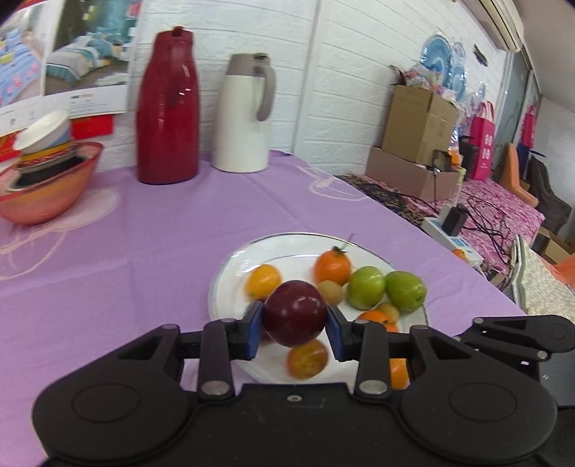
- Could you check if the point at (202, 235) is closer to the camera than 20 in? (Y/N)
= Y
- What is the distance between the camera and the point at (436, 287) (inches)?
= 12.4
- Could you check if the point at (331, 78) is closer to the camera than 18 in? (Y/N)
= N
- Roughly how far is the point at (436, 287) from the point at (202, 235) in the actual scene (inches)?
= 12.3
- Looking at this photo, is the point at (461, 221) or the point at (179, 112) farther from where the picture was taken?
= point at (461, 221)
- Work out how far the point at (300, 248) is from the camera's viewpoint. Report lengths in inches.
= 11.8
